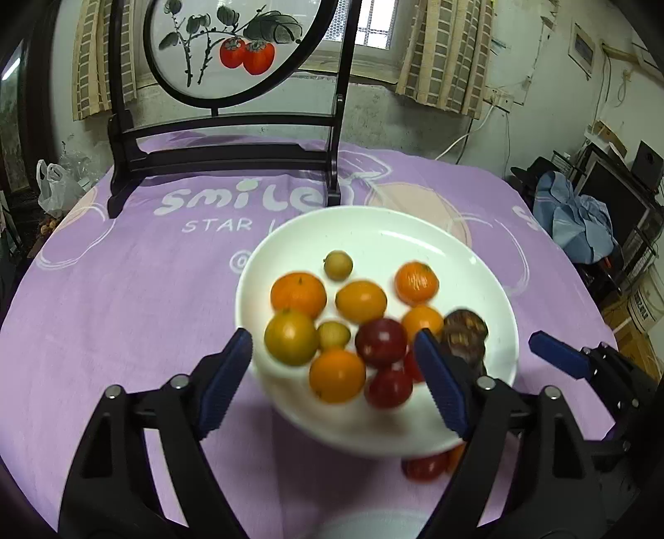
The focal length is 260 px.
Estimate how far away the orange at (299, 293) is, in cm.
20.0
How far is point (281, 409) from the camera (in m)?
0.130
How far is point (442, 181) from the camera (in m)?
0.410
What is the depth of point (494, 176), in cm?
49.3
